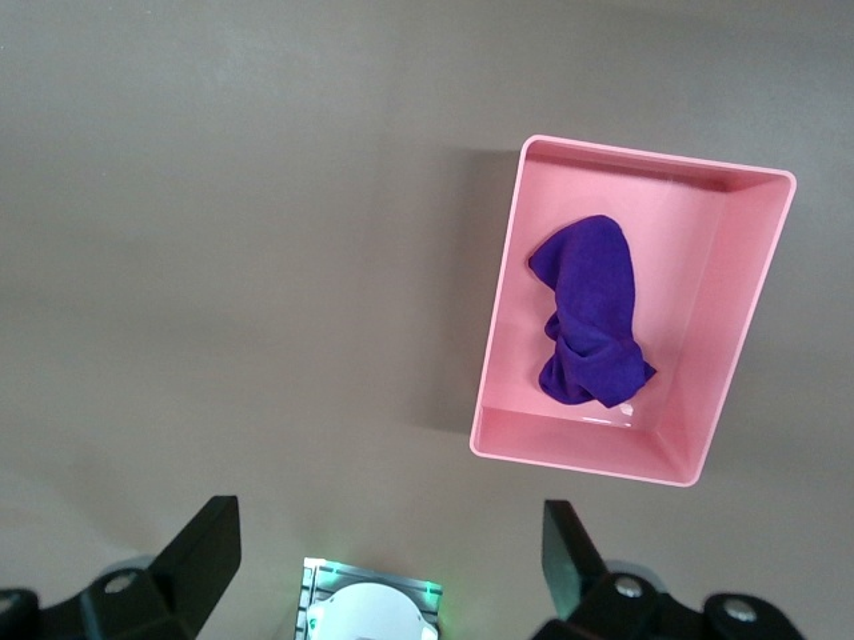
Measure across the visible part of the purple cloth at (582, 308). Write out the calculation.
True span ≈ 19.8 cm
Edge pixels: (565, 229), (603, 405)
Span in pixels = √((603 − 565)² + (405 − 229)²) = 180 px
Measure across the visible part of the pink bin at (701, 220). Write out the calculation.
True span ≈ 24.7 cm
Edge pixels: (498, 290), (745, 333)
Span in pixels = √((745 − 498)² + (333 − 290)²) = 251 px
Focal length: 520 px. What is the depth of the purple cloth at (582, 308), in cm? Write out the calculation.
Distance = focal length × true span ÷ span in pixels = 520 × 19.8 ÷ 180 = 57.2 cm
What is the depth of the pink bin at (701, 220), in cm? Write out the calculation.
Distance = focal length × true span ÷ span in pixels = 520 × 24.7 ÷ 251 = 51.2 cm
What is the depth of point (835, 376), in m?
0.589
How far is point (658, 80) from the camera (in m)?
0.514
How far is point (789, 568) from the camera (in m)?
0.667
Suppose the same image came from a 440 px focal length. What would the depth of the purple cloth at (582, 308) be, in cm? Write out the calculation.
Distance = focal length × true span ÷ span in pixels = 440 × 19.8 ÷ 180 = 48.4 cm
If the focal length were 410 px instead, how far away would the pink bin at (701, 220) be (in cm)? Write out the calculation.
Distance = focal length × true span ÷ span in pixels = 410 × 24.7 ÷ 251 = 40.3 cm
